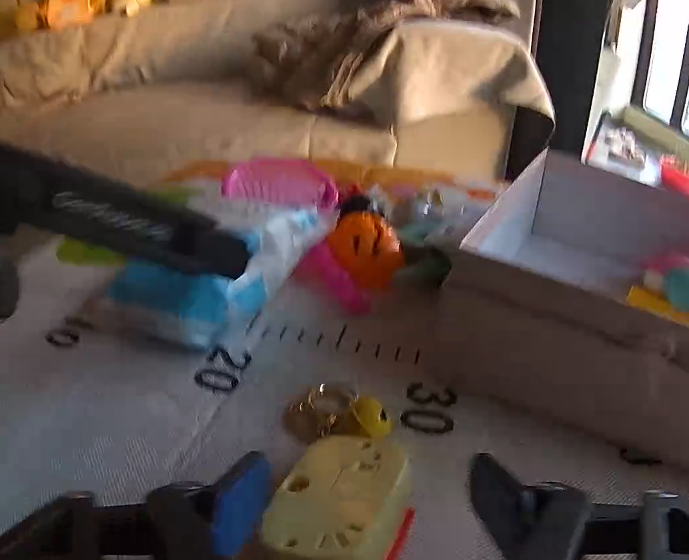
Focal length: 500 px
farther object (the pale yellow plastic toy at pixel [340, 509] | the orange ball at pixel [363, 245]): orange ball
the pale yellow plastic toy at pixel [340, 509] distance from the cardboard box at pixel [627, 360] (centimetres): 12.3
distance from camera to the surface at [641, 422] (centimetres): 17.2
